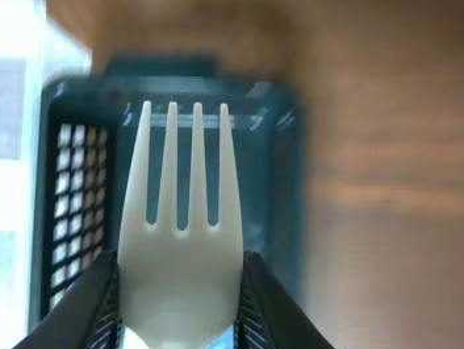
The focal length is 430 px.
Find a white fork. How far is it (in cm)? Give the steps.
Position in the image: (178, 264)
Opposite edges: (121, 228), (241, 228)
Size in pixels = 241 - 121 = 120 px
Real size ≈ 2.5 cm
Distance from the camera = focal length · real size / size in pixels = 430 · 2.5 / 120 = 9.0 cm
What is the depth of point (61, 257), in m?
0.222
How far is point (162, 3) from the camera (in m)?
0.288
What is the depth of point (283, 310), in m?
0.067
